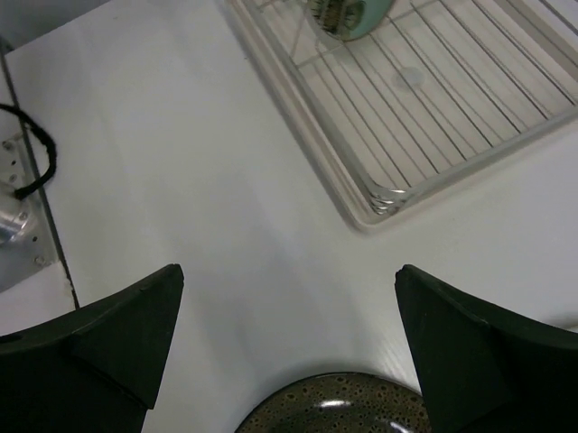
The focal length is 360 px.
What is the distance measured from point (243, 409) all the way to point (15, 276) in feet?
0.980

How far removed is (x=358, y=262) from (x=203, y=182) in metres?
0.200

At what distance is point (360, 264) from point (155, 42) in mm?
423

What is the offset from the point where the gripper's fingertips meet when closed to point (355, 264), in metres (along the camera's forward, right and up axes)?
(0.216, 0.064, -0.023)

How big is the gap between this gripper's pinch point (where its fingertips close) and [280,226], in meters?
0.240

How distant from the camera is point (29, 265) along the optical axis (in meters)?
0.399

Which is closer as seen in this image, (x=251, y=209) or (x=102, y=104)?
(x=251, y=209)

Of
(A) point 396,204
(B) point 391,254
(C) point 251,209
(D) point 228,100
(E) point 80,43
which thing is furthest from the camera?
(E) point 80,43

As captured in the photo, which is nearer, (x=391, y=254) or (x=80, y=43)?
(x=391, y=254)

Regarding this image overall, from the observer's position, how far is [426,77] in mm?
412

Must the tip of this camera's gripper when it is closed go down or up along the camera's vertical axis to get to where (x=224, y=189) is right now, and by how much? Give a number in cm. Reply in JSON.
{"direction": "up", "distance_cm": 5.8}

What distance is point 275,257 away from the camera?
377mm

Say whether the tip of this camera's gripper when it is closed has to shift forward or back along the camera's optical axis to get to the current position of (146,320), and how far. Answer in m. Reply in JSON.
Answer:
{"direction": "back", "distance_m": 0.038}

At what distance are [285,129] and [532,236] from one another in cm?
28.9

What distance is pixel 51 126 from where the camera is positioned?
475mm

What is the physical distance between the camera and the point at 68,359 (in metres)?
0.072

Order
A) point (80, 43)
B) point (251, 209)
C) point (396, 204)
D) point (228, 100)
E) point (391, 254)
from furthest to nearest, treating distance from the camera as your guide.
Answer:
point (80, 43), point (228, 100), point (251, 209), point (391, 254), point (396, 204)

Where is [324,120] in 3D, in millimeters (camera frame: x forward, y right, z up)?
(400, 33, 113)

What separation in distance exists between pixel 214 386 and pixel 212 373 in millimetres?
12

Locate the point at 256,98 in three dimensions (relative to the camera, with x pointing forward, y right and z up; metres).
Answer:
(0.447, -0.049, 0.154)

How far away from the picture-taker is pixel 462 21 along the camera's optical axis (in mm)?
430

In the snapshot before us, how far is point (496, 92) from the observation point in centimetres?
39.4

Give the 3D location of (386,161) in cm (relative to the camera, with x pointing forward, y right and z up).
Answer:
(38.3, 9.8, 6.5)

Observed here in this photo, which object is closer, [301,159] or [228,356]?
[228,356]

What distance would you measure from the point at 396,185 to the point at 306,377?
0.209 m

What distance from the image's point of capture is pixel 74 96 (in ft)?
1.598

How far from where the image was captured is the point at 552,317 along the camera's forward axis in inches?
12.84
